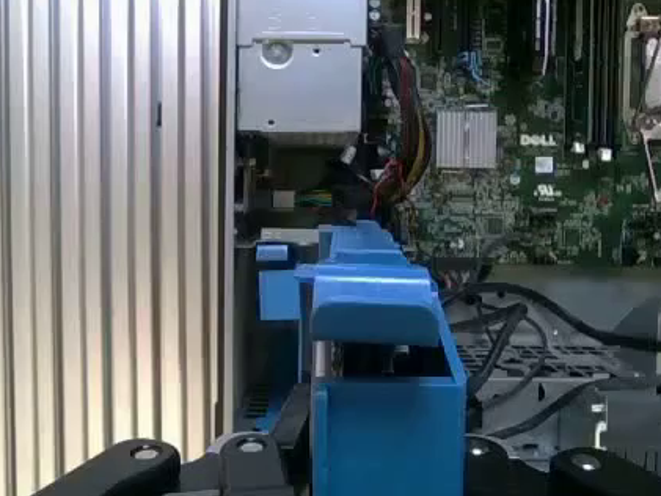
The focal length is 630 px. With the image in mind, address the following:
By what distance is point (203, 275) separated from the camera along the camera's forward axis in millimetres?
482

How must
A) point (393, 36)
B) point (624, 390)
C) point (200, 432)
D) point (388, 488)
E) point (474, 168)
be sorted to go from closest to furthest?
1. point (388, 488)
2. point (624, 390)
3. point (393, 36)
4. point (474, 168)
5. point (200, 432)

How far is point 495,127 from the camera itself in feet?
1.47

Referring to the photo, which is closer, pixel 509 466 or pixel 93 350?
pixel 509 466

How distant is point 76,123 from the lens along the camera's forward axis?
46.5 centimetres

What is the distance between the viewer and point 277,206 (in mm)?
370

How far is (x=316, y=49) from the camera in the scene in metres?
0.31

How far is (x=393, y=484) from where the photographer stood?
4.09 inches

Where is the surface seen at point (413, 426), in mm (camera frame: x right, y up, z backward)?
(14, -29, -104)

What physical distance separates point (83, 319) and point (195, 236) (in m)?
0.11

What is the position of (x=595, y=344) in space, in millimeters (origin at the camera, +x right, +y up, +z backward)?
(198, -72, -477)

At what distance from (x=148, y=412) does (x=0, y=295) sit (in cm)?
14.5

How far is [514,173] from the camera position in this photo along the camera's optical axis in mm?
454

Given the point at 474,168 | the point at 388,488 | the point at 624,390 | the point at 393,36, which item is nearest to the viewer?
the point at 388,488

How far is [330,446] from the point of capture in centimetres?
10.4

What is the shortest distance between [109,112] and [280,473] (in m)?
0.42

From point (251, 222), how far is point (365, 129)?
0.454ft

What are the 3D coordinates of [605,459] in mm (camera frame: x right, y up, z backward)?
(51, -39, -119)

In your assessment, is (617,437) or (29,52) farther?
(29,52)

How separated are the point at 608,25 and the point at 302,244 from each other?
0.955ft

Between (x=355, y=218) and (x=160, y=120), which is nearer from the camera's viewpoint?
(x=355, y=218)

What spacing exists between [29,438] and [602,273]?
460mm

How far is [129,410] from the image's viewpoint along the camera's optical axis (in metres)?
0.48
